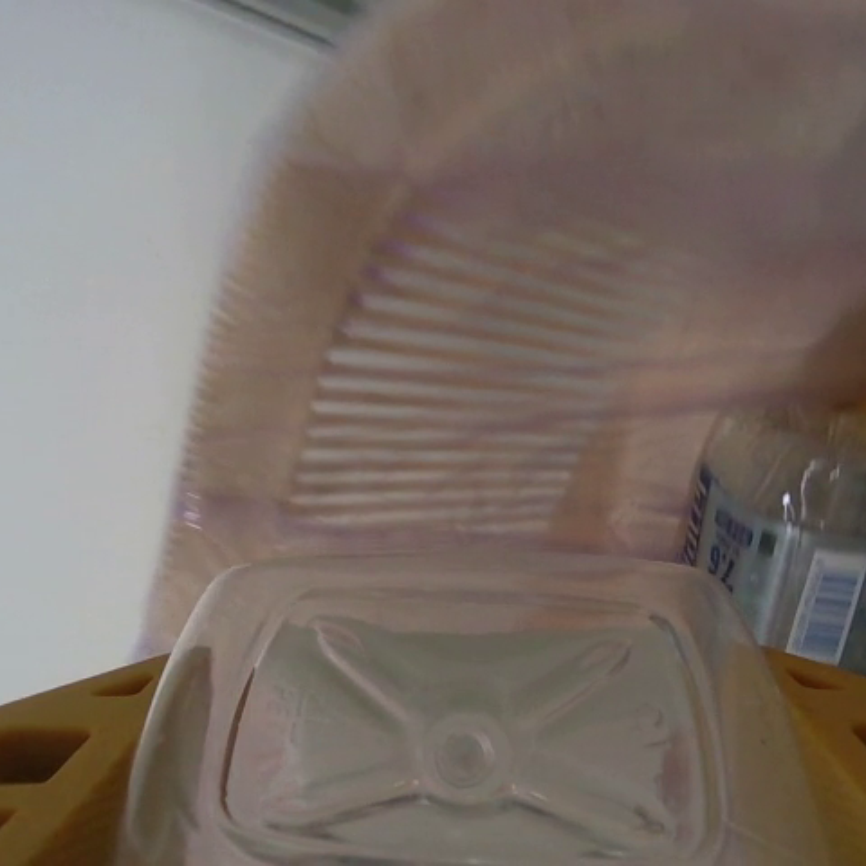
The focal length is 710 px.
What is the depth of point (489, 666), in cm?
7.3
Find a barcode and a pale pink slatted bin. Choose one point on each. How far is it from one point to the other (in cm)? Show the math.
Barcode: pixel (836, 576), depth ≈ 18.3 cm
Pale pink slatted bin: pixel (556, 230), depth ≈ 12.7 cm
Offset in the image plane ≈ 10.9 cm
Depth offset = 18.3 - 12.7 = 5.6 cm
Straight-line distance = √(offset in the image plane² + depth offset²) = √(10.9² + 5.6²) = 12.3 cm
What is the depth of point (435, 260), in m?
0.13
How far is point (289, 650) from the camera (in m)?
0.08
